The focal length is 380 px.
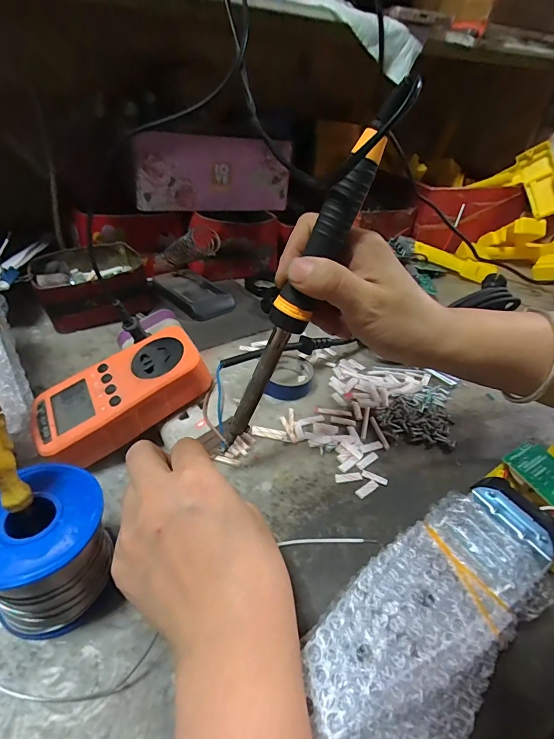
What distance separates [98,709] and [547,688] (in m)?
0.232

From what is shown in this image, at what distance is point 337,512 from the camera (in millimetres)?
279

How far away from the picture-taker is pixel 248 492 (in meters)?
0.286

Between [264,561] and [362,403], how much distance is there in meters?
0.214

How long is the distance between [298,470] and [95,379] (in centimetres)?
17.2

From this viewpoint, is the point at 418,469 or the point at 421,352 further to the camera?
the point at 418,469

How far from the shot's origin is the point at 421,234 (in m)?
0.666

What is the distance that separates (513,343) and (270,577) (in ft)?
0.679

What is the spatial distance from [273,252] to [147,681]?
1.619 feet

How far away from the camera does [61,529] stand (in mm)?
190

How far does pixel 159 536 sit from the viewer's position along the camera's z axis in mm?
178

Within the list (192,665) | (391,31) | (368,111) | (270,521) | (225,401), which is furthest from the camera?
(368,111)

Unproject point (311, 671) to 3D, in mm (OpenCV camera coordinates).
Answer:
(17, 149, 191)

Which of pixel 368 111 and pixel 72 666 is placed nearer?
pixel 72 666

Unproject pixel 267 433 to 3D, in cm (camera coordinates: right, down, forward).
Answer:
(-0.8, 5.4, 33.0)

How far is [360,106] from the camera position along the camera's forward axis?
0.585 m

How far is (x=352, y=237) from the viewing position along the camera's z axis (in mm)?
221

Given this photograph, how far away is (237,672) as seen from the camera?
5.92 inches

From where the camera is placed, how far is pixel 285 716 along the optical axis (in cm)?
14.9

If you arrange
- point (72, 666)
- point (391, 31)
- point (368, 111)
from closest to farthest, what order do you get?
point (72, 666) < point (391, 31) < point (368, 111)

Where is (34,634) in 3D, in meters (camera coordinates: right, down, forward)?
(-0.129, 0.140, 0.204)

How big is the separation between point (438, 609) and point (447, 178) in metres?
0.758

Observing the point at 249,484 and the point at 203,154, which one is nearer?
the point at 249,484
